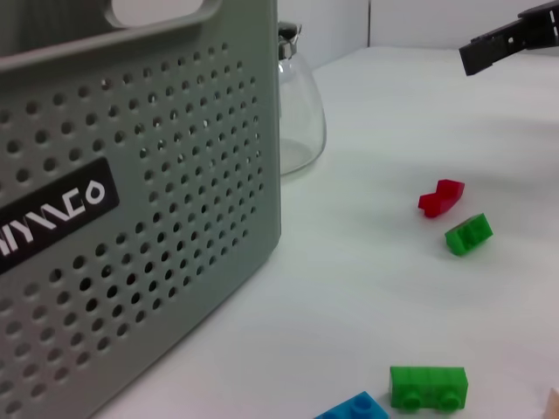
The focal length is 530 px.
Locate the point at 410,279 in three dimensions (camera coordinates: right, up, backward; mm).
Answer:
(82, -40, -320)

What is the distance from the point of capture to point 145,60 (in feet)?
0.69

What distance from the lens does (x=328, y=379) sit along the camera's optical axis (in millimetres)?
255

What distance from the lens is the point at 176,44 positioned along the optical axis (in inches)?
8.81

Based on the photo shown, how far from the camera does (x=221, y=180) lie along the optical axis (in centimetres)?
27.0

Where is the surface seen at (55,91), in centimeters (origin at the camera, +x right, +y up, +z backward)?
(-7.4, 4.1, -18.2)

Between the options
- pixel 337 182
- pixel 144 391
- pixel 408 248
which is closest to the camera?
pixel 144 391

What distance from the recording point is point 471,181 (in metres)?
0.43

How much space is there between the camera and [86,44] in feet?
0.59

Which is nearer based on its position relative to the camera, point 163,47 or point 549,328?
point 163,47

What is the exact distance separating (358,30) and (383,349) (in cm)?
71.0

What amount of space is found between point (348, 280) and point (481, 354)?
8.7 centimetres

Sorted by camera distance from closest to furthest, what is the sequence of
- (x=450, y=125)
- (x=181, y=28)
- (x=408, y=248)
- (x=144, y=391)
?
1. (x=181, y=28)
2. (x=144, y=391)
3. (x=408, y=248)
4. (x=450, y=125)

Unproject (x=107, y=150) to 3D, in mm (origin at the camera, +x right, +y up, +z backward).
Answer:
(-64, 24, -206)

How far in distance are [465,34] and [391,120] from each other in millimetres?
354

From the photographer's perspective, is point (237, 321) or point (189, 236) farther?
point (237, 321)

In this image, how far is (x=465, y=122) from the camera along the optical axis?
553 millimetres

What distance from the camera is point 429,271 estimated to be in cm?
32.6

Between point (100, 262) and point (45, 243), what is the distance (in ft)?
0.09

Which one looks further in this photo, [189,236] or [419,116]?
[419,116]

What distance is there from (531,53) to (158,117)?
0.73 m

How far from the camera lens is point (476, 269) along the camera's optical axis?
0.33m

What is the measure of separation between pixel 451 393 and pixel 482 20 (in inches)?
28.66
